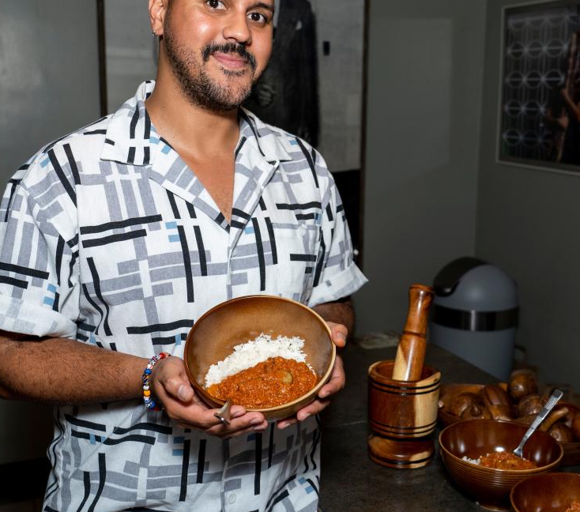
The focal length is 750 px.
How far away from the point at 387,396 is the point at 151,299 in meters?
0.50

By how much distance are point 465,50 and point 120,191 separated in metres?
2.92

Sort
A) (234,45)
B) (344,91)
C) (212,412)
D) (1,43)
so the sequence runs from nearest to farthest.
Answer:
(212,412) < (234,45) < (1,43) < (344,91)

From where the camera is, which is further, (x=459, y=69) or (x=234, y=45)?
(x=459, y=69)

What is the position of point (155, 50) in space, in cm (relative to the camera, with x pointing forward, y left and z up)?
(318, 56, 86)

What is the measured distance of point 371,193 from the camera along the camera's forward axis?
3.71 m

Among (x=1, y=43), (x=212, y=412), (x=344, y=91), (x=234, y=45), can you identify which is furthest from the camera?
(x=344, y=91)

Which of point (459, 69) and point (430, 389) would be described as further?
point (459, 69)

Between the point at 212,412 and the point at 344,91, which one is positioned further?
the point at 344,91

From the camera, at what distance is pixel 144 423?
4.23 ft

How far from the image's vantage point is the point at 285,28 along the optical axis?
3.35 m

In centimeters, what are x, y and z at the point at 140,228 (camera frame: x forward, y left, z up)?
(126, 25, 5)

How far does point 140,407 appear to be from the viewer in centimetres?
129

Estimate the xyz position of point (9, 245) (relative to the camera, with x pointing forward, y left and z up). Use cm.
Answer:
(119, 44, 2)

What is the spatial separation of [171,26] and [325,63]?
221cm

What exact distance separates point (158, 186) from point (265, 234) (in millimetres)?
207

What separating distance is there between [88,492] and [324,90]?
8.30 ft

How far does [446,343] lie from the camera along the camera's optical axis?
3.22 metres

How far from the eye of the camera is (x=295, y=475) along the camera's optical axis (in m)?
1.43

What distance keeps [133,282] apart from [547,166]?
258 centimetres

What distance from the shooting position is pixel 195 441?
4.27 ft

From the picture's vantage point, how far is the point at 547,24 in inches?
130

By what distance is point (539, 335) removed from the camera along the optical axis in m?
3.50
